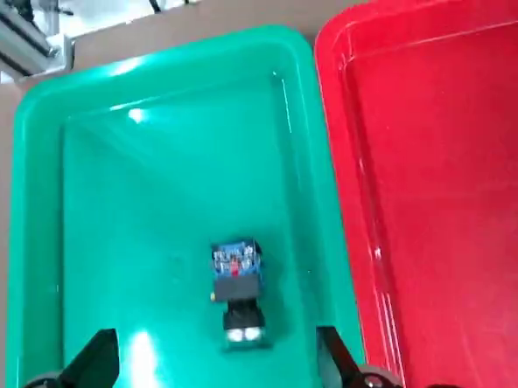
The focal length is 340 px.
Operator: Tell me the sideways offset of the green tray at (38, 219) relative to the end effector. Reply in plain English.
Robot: For the green tray at (38, 219): 16.5 centimetres to the left.
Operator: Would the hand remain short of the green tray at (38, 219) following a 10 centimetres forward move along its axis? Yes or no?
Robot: yes
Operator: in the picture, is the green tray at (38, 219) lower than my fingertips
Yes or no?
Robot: No.
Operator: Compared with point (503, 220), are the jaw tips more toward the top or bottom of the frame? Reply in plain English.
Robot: The jaw tips are nearer the bottom of the frame than point (503, 220).
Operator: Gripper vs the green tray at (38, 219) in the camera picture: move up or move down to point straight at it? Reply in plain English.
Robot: Camera frame says up.
